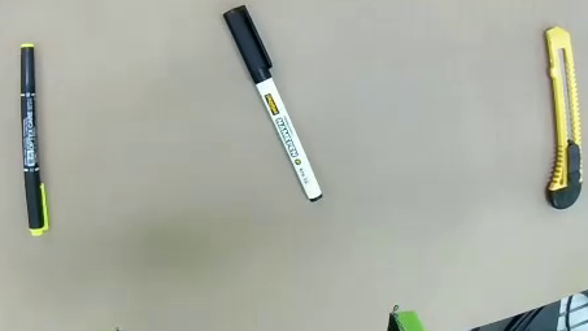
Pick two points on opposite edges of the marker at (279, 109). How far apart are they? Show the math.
Physical size ≈ 13.8 cm
Endpoints: (233, 10), (320, 197)
Size in pixels = √((320 - 233)² + (197 - 10)²) = 206 px
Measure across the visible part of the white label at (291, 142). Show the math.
Physical size ≈ 8.7 cm
Endpoints: (263, 80), (316, 198)
Size in pixels = √((316 - 263)² + (198 - 80)²) = 129 px
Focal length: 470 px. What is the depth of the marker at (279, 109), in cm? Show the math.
Depth = focal length × physical size / size in pixels = 470 × 13.8 / 206 = 31.5 cm
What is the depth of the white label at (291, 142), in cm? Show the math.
Depth = focal length × physical size / size in pixels = 470 × 8.7 / 129 = 31.7 cm
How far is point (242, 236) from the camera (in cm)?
32.8
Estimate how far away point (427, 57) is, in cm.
30.1
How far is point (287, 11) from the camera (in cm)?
29.3
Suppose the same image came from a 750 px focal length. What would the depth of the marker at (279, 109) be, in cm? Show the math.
Depth = focal length × physical size / size in pixels = 750 × 13.8 / 206 = 50.2 cm
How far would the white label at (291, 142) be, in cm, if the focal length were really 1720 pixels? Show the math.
Depth = focal length × physical size / size in pixels = 1720 × 8.7 / 129 = 116.0 cm
